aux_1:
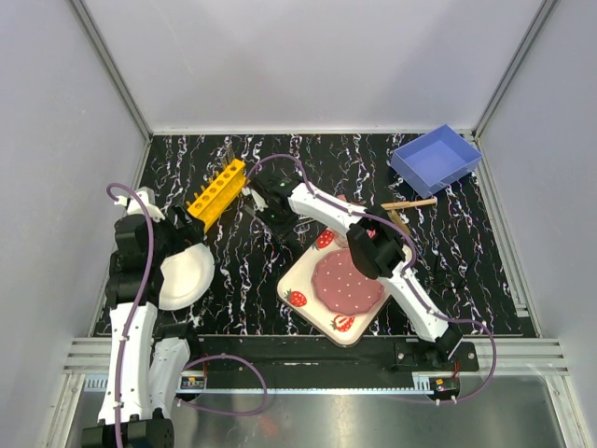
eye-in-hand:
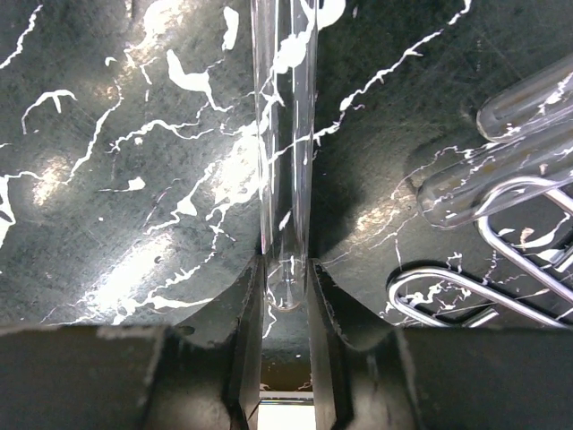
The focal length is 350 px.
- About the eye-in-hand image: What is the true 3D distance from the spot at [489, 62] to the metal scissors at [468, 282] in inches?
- About 3.4 inches, straight-line.
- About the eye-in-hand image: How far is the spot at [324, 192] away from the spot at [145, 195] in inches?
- ~2.8 inches
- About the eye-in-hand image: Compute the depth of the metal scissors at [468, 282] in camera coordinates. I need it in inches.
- That's 5.8 inches.
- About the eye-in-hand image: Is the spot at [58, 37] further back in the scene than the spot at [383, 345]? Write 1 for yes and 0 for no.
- 1
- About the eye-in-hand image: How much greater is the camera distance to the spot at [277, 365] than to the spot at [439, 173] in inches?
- About 2.7 inches further away.
